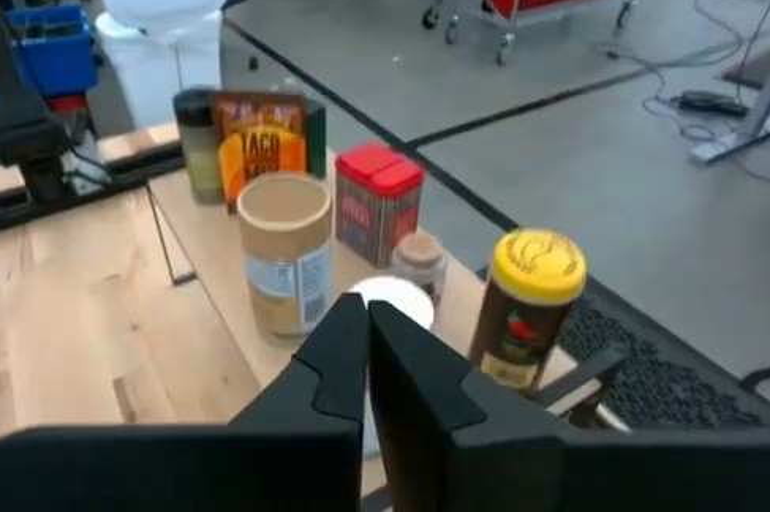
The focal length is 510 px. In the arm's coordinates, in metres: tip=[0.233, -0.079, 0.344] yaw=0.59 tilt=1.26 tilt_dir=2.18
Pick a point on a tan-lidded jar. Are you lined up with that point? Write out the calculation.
Tan-lidded jar: at (419, 253)
Going straight down, the gripper lands: below the picture
Gap right in the picture ≈ 0.051 m
Gap up in the picture ≈ 0.197 m
Picture right, in the arm's axes = (cos(yaw), sin(yaw)) = (cos(0.59), sin(0.59)) = (0.831, 0.556)
Picture up, in the arm's axes = (-sin(yaw), cos(yaw)) = (-0.556, 0.831)
Move = gap right × picture right + gap up × picture up = 0.051 × (0.831, 0.556) + 0.197 × (-0.556, 0.831) = (-0.067, 0.192) m
Target = tip + move = (0.233, -0.079) + (-0.067, 0.192) = (0.166, 0.113) m
Distance to move = √((-0.067)² + 0.192²) = 0.203 m
Lined up (within 0.02 m)? 0.203 ≥ 0.02, so no
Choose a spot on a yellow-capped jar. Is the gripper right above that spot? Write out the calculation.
Yellow-capped jar: at (539, 264)
Going straight down, the gripper lands: below the picture
Gap right in the picture ≈ 0.102 m
Gap up in the picture ≈ 0.131 m
Picture right, in the arm's axes = (cos(yaw), sin(yaw)) = (cos(0.59), sin(0.59)) = (0.831, 0.556)
Picture up, in the arm's axes = (-sin(yaw), cos(yaw)) = (-0.556, 0.831)
Move = gap right × picture right + gap up × picture up = 0.102 × (0.831, 0.556) + 0.131 × (-0.556, 0.831) = (0.012, 0.166) m
Target = tip + move = (0.233, -0.079) + (0.012, 0.166) = (0.245, 0.087) m
Distance to move = √(0.012² + 0.166²) = 0.166 m
Lined up (within 0.02 m)? 0.166 ≥ 0.02, so no
